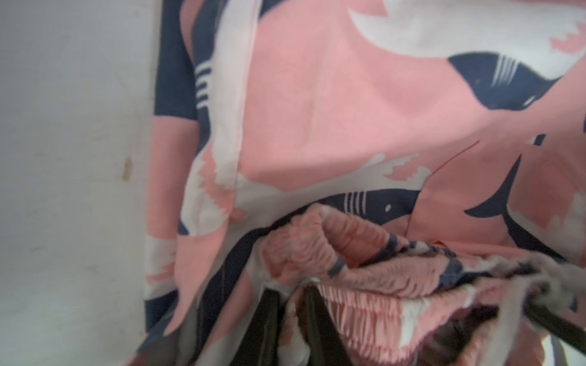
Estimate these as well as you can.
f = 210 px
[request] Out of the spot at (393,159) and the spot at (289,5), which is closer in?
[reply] the spot at (289,5)
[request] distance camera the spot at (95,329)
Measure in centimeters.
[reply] 7.8cm
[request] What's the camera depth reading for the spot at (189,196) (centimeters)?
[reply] 7.1cm
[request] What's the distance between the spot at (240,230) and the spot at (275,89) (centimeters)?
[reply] 5.0cm
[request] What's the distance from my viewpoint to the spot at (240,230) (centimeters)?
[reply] 8.4cm
